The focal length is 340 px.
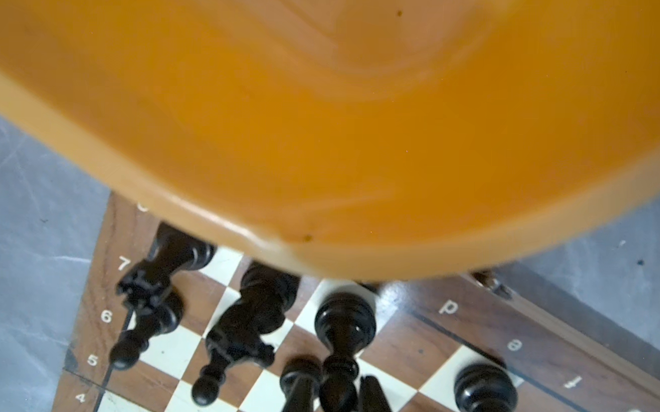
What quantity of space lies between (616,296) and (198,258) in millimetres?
139

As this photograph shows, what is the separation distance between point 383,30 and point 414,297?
0.242 ft

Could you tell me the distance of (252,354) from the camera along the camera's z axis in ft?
0.282

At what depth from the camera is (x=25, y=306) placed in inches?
6.04

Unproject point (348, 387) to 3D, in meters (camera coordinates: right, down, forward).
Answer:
(0.005, 0.046, 0.092)

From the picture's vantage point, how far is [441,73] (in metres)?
0.088

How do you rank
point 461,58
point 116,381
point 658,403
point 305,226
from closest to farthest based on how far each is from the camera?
point 305,226 → point 461,58 → point 658,403 → point 116,381

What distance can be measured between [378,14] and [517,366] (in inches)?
4.41

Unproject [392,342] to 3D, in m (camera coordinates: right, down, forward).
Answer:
(0.021, 0.043, 0.115)

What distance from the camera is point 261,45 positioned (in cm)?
9.0

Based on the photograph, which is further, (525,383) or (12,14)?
(525,383)

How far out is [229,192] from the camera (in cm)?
4.5

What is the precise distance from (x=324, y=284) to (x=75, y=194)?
0.319ft

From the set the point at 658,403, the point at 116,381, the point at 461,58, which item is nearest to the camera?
the point at 461,58

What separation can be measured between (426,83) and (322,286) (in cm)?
6.5

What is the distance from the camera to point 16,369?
172 mm

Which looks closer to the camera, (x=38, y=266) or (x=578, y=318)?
(x=578, y=318)

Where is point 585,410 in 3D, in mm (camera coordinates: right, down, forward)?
(89, 66, 117)

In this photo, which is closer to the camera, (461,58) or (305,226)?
(305,226)

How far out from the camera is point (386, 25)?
8.8 cm

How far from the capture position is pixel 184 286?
0.383 ft

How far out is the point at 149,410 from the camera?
5.75 inches

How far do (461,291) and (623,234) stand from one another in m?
0.055
